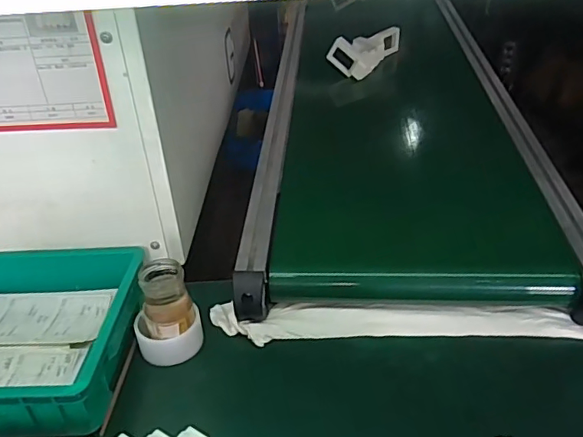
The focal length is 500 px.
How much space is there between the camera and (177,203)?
73.3 centimetres

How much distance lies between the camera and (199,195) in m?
0.93

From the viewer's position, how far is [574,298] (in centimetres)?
65.5

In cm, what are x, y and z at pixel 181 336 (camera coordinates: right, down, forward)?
(-14.1, 15.1, 64.8)

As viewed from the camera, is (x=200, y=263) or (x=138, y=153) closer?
(x=138, y=153)

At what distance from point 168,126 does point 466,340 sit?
1.621 ft

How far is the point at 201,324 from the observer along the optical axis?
685mm

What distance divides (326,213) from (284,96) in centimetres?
26.3

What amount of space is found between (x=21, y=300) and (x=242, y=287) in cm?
36.0

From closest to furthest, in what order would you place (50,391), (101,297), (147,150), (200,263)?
(50,391) < (147,150) < (101,297) < (200,263)

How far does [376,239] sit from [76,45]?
2.051ft

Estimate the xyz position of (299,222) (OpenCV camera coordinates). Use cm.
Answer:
(1.8, 0.7, 108.2)

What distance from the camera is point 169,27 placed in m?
0.74

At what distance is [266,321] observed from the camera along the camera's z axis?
69.3 centimetres

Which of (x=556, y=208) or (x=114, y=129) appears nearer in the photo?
(x=114, y=129)

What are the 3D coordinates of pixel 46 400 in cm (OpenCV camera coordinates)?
(-26.3, 19.5, 54.2)

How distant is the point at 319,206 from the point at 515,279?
50.8cm

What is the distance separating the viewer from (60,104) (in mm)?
629

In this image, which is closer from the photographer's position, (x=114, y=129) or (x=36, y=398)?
(x=36, y=398)

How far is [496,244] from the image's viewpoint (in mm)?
820

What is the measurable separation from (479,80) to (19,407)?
3.326 feet

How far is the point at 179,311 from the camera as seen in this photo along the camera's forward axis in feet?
2.10

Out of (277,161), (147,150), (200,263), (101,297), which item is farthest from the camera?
(200,263)
